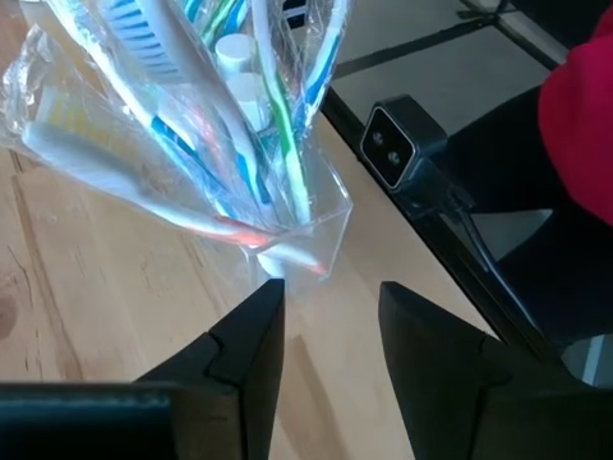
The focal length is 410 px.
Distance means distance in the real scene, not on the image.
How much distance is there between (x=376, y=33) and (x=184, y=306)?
1.832 meters

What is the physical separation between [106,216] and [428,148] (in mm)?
211

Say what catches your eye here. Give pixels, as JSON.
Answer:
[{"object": "holder", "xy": [279, 243]}]

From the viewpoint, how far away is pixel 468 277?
0.264 m

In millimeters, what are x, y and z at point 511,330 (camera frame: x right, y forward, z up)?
(123, 250, -60)

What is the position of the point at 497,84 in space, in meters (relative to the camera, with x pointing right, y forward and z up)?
(0.763, 1.673, 0.580)

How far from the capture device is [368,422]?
8.55 inches

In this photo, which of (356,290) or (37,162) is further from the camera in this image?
(37,162)

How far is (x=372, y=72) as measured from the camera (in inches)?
65.55

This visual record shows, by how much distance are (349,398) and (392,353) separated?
142 millimetres

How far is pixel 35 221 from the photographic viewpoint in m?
0.264

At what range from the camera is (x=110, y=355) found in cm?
22.4

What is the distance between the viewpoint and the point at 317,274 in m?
0.257

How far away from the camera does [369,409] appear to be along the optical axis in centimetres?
22.0

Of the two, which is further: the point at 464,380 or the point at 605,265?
the point at 605,265

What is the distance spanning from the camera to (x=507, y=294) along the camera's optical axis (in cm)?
25.8

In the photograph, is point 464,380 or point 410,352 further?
point 410,352

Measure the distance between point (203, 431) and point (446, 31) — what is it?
2.110m
